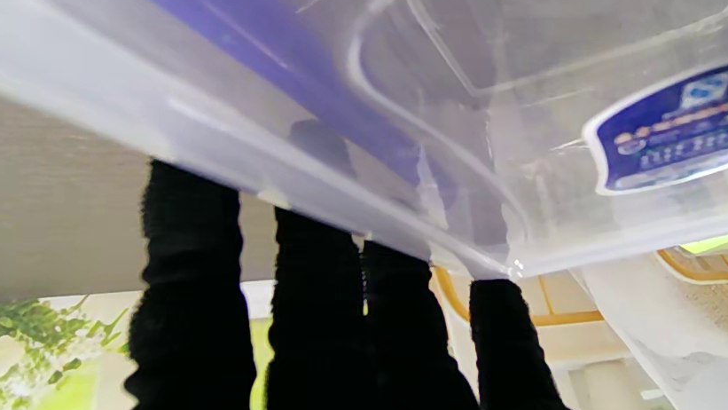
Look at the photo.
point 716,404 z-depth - 0.470 m
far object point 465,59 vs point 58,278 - point 58,278
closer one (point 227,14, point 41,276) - point 227,14
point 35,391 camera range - 0.383 m
